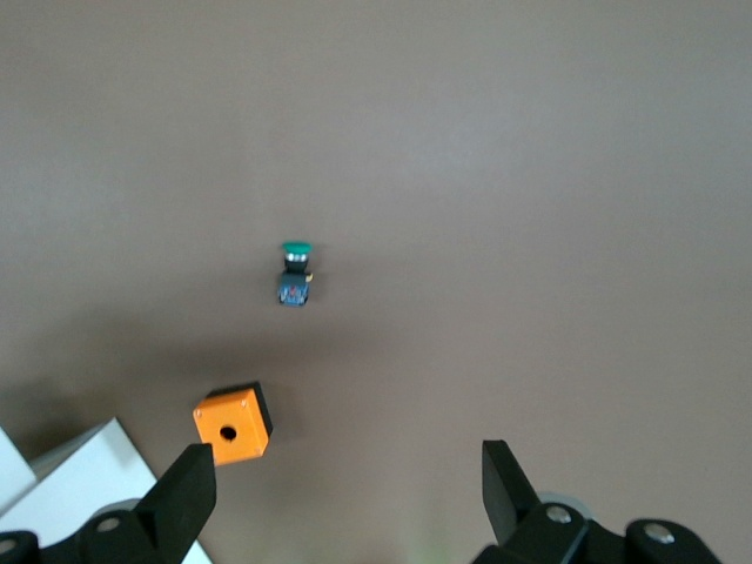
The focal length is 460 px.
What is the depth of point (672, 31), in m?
0.542
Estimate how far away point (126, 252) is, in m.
0.591
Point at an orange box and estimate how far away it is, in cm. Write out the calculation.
Position in the image: (230, 417)
Edge pixels: (198, 433), (268, 415)
Apparent size = sqrt((268 - 198)^2 + (433 - 415)^2) = 72 px
Real size: about 8.9 cm
Depth = focal length * real size / apparent size = 460 * 8.9 / 72 = 56.9 cm
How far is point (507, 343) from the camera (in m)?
0.618
